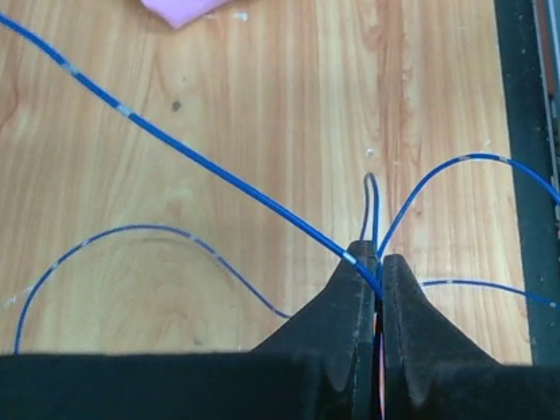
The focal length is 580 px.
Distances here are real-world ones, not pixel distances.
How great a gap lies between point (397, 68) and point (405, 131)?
3.8cm

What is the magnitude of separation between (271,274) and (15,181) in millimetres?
123

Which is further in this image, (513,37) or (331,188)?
(513,37)

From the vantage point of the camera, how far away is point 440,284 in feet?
0.91

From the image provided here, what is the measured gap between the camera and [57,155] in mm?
291

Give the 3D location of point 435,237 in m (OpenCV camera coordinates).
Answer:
(0.078, 0.014, 0.284)

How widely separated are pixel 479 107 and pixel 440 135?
0.03 meters

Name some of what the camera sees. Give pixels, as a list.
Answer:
- cable [138,122]

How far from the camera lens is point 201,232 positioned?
0.28 metres

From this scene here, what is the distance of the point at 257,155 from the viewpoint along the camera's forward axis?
11.57 inches

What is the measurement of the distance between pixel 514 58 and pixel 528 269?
0.414 ft

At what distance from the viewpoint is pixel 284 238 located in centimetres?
28.2

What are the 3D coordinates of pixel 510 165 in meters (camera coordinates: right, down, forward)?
(0.124, -0.024, 0.298)

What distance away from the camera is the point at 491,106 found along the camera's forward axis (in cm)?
30.8

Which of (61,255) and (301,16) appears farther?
(301,16)

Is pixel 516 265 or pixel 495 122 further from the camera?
pixel 495 122

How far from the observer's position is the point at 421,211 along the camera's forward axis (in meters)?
0.29

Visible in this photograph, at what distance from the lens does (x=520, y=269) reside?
11.05 inches
